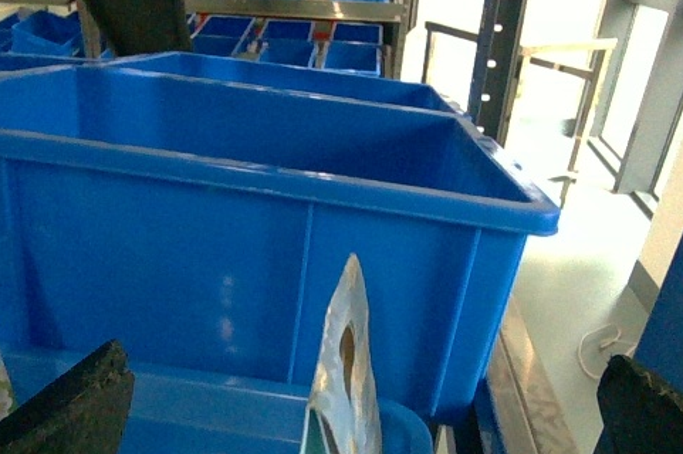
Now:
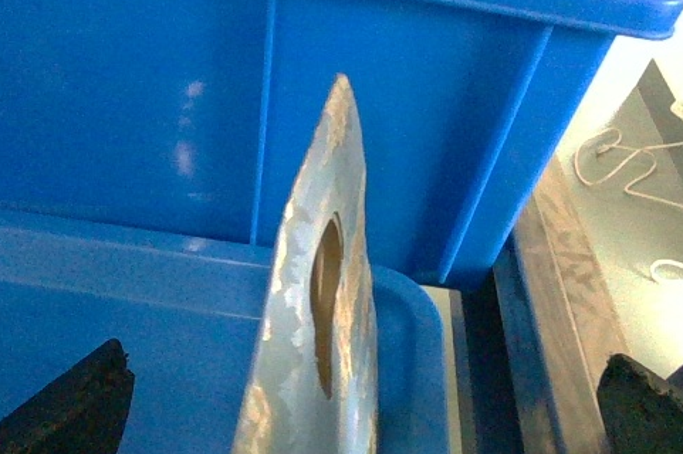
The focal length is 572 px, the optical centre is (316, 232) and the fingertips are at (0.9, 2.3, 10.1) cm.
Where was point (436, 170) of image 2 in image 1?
[420, 326]
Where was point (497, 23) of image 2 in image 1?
[450, 228]
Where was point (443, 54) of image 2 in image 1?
[418, 248]
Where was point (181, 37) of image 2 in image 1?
[249, 239]
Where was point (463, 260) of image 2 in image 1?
[446, 395]
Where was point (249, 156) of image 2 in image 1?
[289, 319]
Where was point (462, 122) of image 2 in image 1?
[434, 293]
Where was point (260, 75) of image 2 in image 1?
[300, 264]
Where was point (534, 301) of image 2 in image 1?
[502, 426]
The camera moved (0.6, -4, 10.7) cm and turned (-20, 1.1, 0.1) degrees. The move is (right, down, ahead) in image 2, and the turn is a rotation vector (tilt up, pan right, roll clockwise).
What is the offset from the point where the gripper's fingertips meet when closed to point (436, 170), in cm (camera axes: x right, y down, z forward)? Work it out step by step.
In image 1: (420, 326)
Lens distortion: small
Without the rotation = (420, 326) rotated by (20, -1.1, -0.1) degrees = (409, 124)
Parallax in y = 124 - 170 = -46 px
Pixels from centre = 124 - 232 = -108 px
Depth = (focal length * move down - pixels from centre * move ahead) / parallax = (572 * (-4) - (-108) * 10.7) / (-46) = (-2288 - (-1155.6)) / (-46) = -1132.4 / (-46) = 24.6 cm
Right of the camera = (x - centre x) * depth / focal length = (436 - 316) * 24.6 / 572 = 5.2 cm
Down from the camera = (y - centre y) * depth / focal length = (170 - 232) * 24.6 / 572 = -2.7 cm
Offset = (right, down, depth) - fingertips = (5.2, -2.7, 24.6) - (0.9, 2.3, 10.1) = (4.3, -5.0, 14.5) cm
Would closing now pinch that exact spot? no
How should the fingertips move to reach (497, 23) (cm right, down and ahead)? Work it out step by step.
In image 1: (450, 228)
Lens distortion: small
Without the rotation = (450, 228) rotated by (20, -1.1, -0.1) degrees = (447, 20)
Parallax in x = 447 - 497 = -50 px
Pixels from centre = 447 - 316 = 131 px
Depth = (focal length * move right - pixels from centre * move ahead) / parallax = (572 * 0.6 - 131 * 10.7) / (-50) = (343.2 - 1401.7) / (-50) = -1058.5 / (-50) = 21.2 cm
Right of the camera = (x - centre x) * depth / focal length = (497 - 316) * 21.2 / 572 = 6.7 cm
Down from the camera = (y - centre y) * depth / focal length = (23 - 232) * 21.2 / 572 = -7.7 cm
Offset = (right, down, depth) - fingertips = (6.7, -7.7, 21.2) - (0.9, 2.3, 10.1) = (5.8, -10.0, 11.1) cm
Would closing now pinch that exact spot? no
